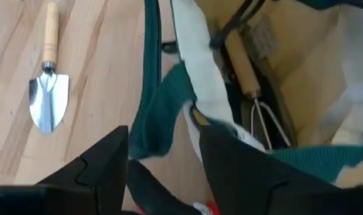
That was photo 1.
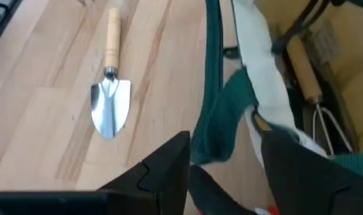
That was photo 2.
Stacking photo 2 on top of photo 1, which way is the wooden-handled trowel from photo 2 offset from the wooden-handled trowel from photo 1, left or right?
right
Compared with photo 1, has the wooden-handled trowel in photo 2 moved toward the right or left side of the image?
right
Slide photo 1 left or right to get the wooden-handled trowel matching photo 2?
right
